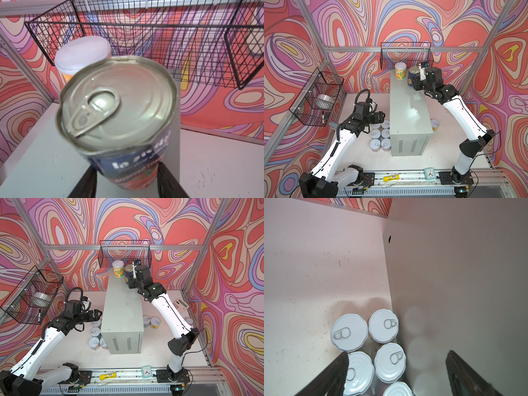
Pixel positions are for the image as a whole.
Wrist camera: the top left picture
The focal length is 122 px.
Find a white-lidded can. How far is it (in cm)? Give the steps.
Location: (82, 54)
Endpoints: (56, 68), (106, 39)
Apparent size = √((106 − 56)² + (68 − 39)²) = 58 px
True size ≈ 7.5 cm
Depth = focal length × true size ÷ apparent size = 122 × 7.5 ÷ 58 = 15.8 cm
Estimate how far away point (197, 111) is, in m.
0.494
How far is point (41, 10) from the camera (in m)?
0.361
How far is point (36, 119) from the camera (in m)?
0.736
